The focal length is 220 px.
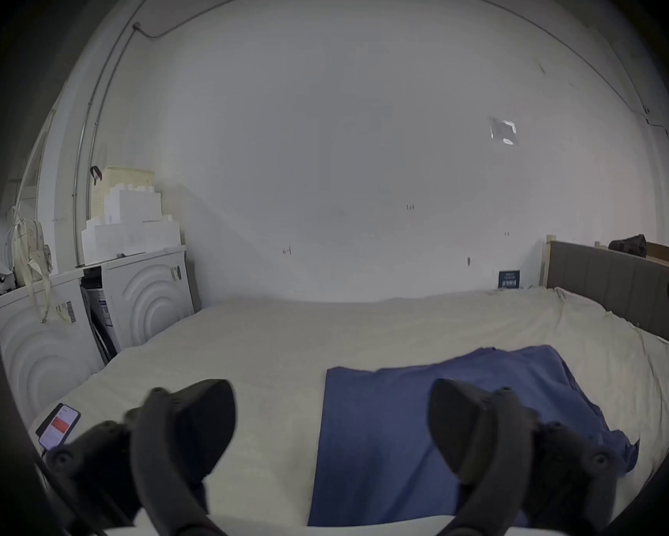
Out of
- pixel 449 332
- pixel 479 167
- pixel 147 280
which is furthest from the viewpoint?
pixel 479 167

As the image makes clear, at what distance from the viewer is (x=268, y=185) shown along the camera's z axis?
1076mm

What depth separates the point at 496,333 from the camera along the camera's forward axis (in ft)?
1.931

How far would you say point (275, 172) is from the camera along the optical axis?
3.481 ft

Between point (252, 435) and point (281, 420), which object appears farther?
point (281, 420)

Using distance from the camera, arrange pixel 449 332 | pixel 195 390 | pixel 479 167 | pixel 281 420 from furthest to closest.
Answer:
pixel 479 167, pixel 449 332, pixel 281 420, pixel 195 390

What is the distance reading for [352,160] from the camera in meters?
1.022

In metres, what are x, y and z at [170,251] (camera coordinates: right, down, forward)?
(-0.853, -0.097, 0.939)

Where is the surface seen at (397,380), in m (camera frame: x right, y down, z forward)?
(0.146, 0.258, 0.452)

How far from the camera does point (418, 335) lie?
67.0 cm

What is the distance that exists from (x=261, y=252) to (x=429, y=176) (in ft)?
3.181

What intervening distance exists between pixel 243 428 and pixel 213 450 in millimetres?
369

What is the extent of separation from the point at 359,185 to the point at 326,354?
2.643 feet

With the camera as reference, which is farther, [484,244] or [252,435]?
[484,244]

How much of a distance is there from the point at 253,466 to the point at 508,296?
1226mm

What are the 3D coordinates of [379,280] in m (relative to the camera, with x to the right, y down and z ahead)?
(0.234, 0.063, 1.115)

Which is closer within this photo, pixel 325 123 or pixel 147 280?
pixel 147 280

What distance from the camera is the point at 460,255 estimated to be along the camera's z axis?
3.481ft

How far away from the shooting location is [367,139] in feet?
3.264

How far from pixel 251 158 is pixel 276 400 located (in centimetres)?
114.1

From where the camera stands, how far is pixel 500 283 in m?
1.062

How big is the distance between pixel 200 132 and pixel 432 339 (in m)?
1.615

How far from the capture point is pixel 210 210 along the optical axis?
1.127m
